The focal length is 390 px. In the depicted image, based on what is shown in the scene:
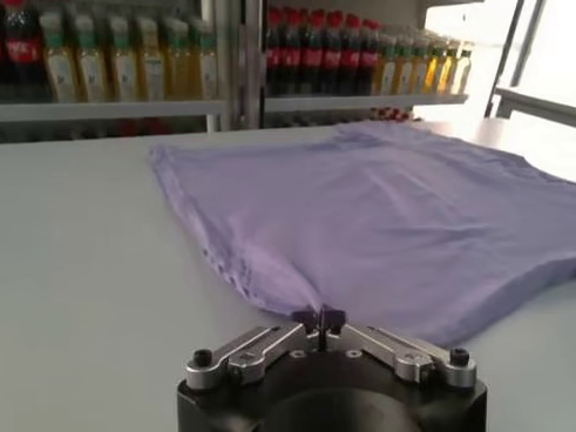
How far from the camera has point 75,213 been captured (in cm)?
37.9

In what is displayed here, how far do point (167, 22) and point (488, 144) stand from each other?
858mm

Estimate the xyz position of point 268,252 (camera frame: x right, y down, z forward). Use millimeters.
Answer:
(-16, 31, 322)

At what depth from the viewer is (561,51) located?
2604 mm

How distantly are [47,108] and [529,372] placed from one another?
3.533ft

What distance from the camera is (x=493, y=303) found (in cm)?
29.3

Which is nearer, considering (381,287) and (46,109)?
(381,287)

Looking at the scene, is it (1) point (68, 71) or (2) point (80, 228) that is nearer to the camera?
(2) point (80, 228)

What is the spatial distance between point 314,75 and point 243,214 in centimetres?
95.9

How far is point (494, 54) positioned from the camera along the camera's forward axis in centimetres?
220.3

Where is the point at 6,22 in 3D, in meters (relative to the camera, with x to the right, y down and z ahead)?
(-0.621, -0.425, 0.865)

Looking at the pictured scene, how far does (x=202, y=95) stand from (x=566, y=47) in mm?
2739

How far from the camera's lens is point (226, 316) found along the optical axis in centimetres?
27.4

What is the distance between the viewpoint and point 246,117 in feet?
3.531

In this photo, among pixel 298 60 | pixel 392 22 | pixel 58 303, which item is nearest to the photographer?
pixel 58 303

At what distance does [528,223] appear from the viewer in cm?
42.0

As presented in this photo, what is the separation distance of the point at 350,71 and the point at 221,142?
2.700ft

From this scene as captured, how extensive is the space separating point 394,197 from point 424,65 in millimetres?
1117

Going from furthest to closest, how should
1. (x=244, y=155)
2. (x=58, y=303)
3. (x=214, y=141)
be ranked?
(x=214, y=141) → (x=244, y=155) → (x=58, y=303)

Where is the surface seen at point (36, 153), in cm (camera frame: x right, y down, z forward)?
(-32.1, -8.0, 49.9)

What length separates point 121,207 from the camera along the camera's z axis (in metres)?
0.397

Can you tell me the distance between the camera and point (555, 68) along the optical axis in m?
2.657

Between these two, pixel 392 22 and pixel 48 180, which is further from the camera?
pixel 392 22
